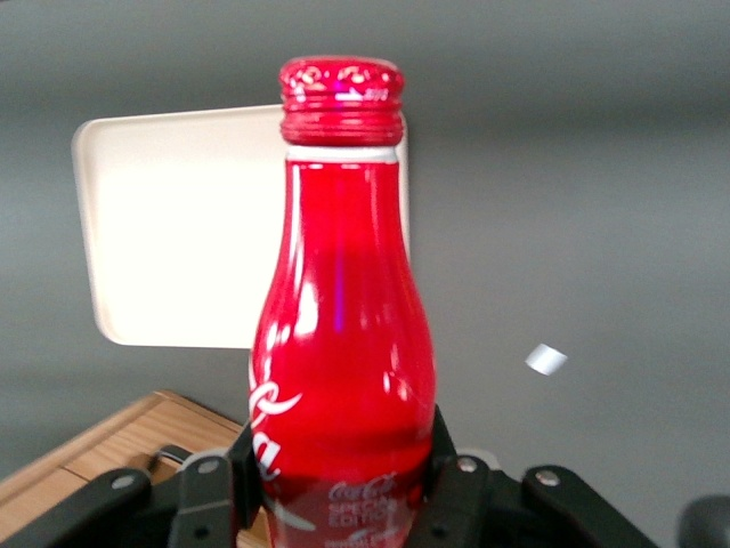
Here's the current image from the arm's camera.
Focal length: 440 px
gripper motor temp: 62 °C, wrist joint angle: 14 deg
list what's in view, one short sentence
A red Coca-Cola bottle held in a black gripper, a white tray-like panel, a wooden item and a small white piece on a grey surface.
Estimate the distance from the camera to the spot at (492, 363). (in centimeters)
Approximately 46.8 cm
Find which of the spot at (37, 509) and the spot at (368, 110) lies farther from the camera.
The spot at (37, 509)
So how far away from us is the spot at (163, 429) in this picture (centimeters)?
Approximately 48.3 cm
Looking at this photo, is the bottle at pixel (343, 344) or the spot at (38, 119) farther from where the picture was taken?
The spot at (38, 119)
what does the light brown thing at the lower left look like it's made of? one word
Wood
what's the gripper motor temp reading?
62 °C
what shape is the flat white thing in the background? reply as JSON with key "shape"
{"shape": "rounded rectangle"}
